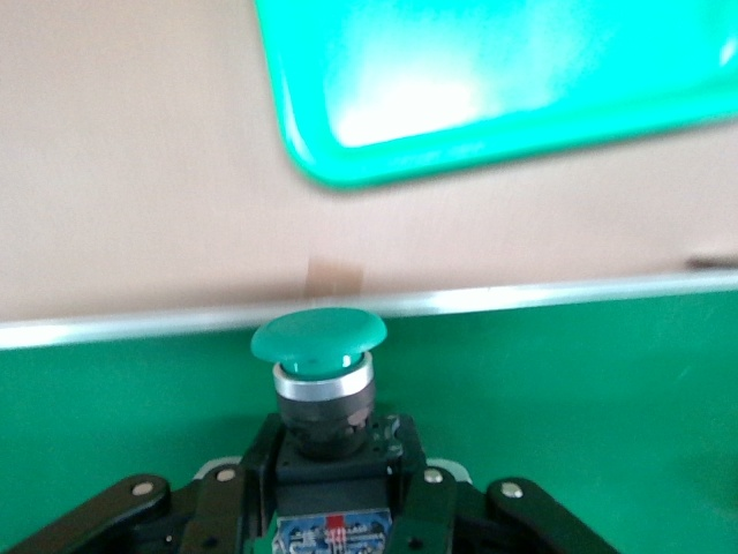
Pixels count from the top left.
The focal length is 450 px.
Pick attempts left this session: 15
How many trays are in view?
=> One tray is in view.
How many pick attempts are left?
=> 15 pick attempts
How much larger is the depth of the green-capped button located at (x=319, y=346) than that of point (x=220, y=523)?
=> The depth of the green-capped button located at (x=319, y=346) exceeds that of point (x=220, y=523) by 3.0 cm.
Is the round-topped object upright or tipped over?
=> Upright
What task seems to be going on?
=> Handling a green push button
